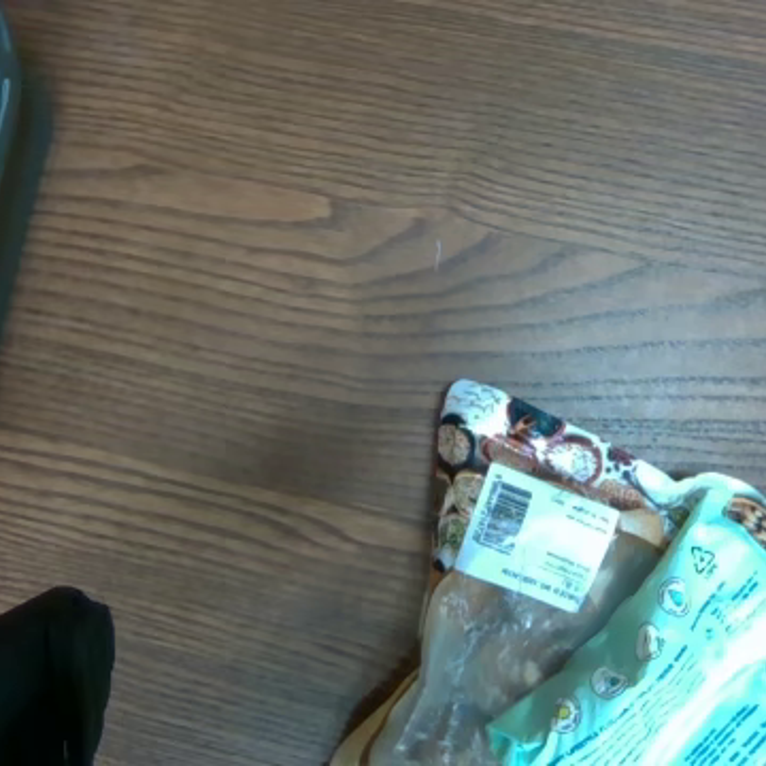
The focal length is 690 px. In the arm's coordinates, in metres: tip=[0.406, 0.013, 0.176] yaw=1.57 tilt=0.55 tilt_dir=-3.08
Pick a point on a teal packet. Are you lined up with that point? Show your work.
Teal packet: pixel (658, 698)
Going straight down, the gripper lands at: (447, 520)
Error right in the picture ≈ 0.069 m
Error up in the picture ≈ -0.055 m
Picture right, in the arm's axes = (cos(yaw), sin(yaw)) = (cos(1.57), sin(1.57)) = (0.001, 1.000)
Picture up, in the arm's axes = (-sin(yaw), cos(yaw)) = (-1.000, 0.001)
Move = error right × picture right + error up × picture up = 0.069 × (0.001, 1.000) + (-0.055) × (-1.000, 0.001) = (0.055, 0.069) m
Goal = tip + move = (0.406, 0.013) + (0.055, 0.069) = (0.461, 0.082) m
Distance to move = √(0.055² + 0.069²) = 0.088 m
Lined up (within 0.02 m)? 0.088 ≥ 0.02, so no
